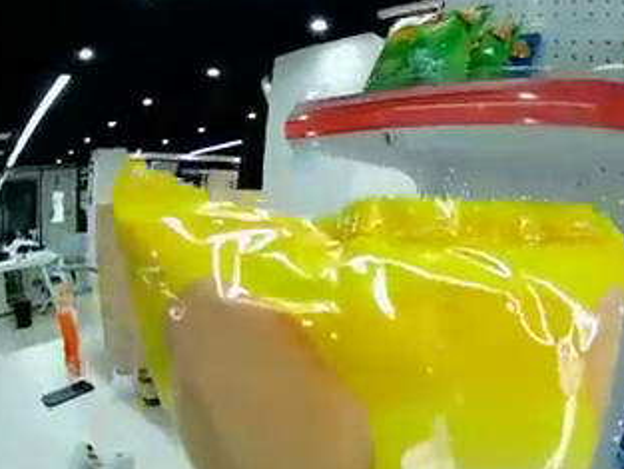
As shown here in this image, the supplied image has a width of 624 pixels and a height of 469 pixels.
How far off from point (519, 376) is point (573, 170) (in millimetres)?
524

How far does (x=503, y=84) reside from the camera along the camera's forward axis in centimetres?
25.7

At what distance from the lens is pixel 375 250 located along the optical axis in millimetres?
64

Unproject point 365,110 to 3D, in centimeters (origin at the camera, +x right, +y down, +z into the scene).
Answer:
(3.9, -10.2, 33.3)

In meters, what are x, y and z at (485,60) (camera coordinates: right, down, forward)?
(0.183, -0.208, 0.426)

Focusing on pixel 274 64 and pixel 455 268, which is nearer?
pixel 455 268

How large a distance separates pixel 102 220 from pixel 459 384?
57.61 inches

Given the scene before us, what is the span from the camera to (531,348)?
0.054 m

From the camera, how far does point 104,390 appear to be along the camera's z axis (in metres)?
0.990

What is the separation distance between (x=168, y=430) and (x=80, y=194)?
7.010 metres

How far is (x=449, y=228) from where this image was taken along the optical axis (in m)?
0.071

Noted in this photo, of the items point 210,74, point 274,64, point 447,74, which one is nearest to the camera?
point 447,74

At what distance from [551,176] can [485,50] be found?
0.632ft

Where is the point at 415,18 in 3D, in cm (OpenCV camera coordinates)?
(9.7, -24.4, 41.6)

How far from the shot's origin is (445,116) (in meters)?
0.282

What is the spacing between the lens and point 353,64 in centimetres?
305.4

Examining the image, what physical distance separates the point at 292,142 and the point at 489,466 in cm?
37.4

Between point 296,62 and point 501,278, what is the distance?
3.755 m

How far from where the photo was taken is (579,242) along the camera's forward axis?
0.067 m

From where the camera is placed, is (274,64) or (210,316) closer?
(210,316)

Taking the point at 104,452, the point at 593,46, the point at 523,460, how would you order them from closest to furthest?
1. the point at 523,460
2. the point at 593,46
3. the point at 104,452

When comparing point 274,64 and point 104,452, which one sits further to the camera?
point 274,64

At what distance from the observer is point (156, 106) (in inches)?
199.09
